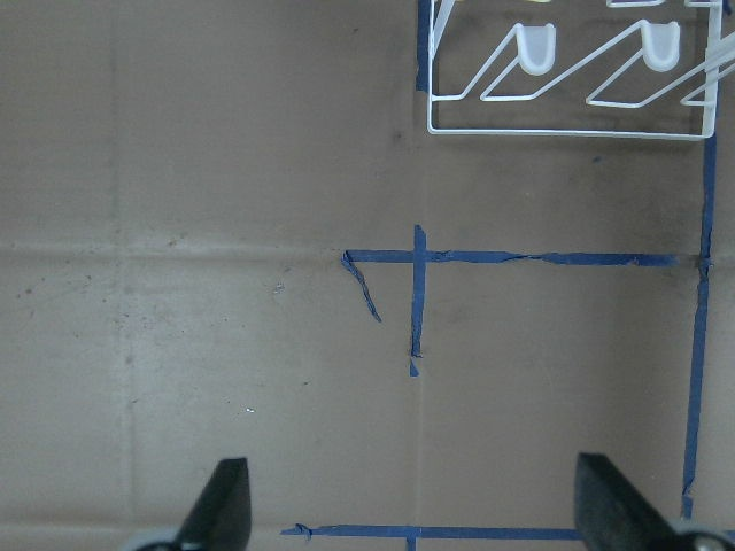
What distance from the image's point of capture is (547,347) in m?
0.45

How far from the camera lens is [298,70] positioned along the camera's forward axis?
435mm

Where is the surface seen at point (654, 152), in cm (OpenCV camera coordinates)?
(23.4, -10.2, 43.9)

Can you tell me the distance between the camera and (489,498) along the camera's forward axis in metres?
0.46

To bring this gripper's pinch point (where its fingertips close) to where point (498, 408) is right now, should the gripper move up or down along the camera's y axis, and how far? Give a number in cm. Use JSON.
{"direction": "down", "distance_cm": 5.6}

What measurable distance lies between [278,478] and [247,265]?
0.18 meters

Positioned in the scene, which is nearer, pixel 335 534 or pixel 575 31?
pixel 575 31

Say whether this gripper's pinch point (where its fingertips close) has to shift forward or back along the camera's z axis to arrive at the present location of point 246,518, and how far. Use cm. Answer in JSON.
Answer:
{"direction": "back", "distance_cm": 1.8}

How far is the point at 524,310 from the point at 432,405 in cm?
11.2

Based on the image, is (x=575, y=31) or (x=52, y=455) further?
(x=52, y=455)

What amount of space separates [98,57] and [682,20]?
1.562ft

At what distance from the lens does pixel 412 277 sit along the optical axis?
44.8cm

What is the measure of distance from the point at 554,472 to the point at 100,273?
0.42 metres

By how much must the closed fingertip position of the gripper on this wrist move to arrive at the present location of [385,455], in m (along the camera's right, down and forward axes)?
(0.001, 0.097, 0.299)

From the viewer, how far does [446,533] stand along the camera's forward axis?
46.4 cm

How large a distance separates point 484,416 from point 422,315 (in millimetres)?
102

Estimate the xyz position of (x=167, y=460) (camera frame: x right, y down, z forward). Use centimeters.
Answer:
(-17.5, 16.0, 46.1)

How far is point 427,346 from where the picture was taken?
452 mm

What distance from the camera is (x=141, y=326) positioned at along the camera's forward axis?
452 mm

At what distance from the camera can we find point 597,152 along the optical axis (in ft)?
1.44

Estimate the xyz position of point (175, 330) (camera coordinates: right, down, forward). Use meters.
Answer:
(-0.165, 0.046, 0.452)

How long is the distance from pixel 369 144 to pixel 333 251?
94mm

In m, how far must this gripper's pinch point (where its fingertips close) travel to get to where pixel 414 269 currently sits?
0.29

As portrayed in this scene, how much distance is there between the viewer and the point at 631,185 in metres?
0.44
